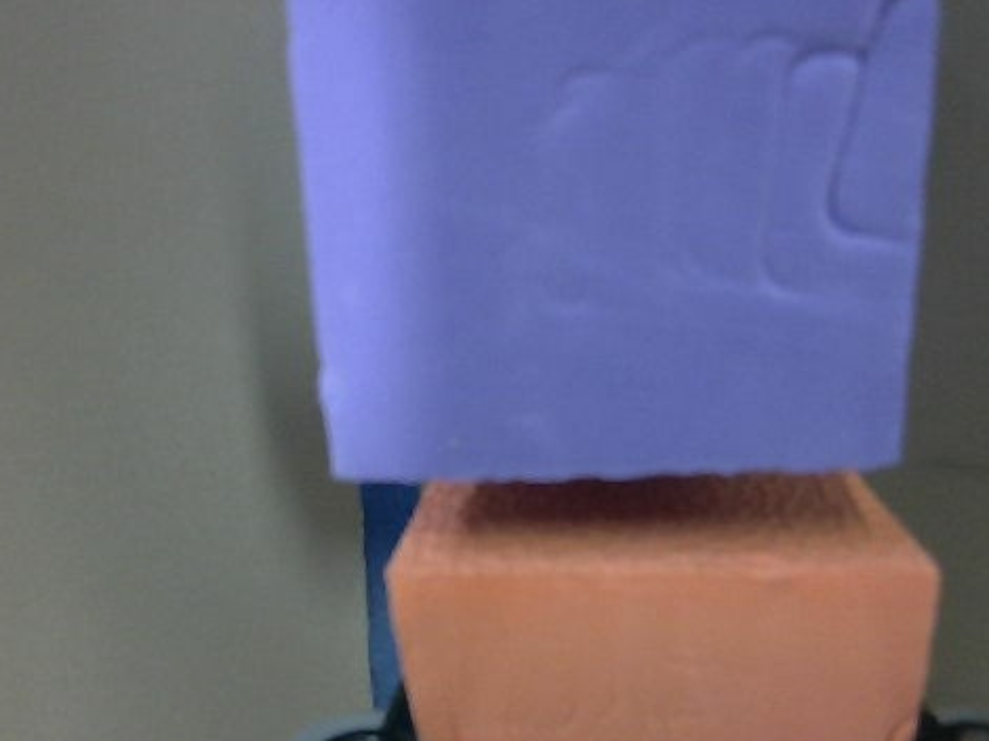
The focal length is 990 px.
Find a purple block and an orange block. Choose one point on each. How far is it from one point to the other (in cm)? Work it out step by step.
Purple block: at (613, 148), depth ≈ 9.1 cm
Orange block: at (665, 674), depth ≈ 10.9 cm
Difference across the image ≈ 5.4 cm
Depth difference = 10.9 − 9.1 = 1.8 cm
Total distance = √(difference across the image² + depth difference²) = √(5.4² + 1.8²) = 5.7 cm
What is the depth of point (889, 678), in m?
0.108
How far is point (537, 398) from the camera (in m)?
0.097
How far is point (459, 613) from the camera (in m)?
0.108
